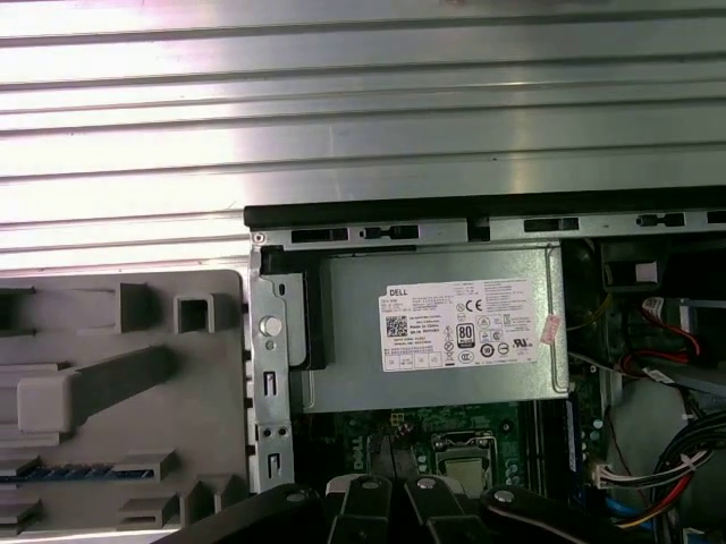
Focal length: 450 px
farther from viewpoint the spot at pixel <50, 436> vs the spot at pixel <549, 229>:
spot at pixel <50, 436>
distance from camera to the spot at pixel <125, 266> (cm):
38.0
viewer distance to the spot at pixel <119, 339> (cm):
36.9
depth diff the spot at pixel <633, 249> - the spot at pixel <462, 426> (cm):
-13.4
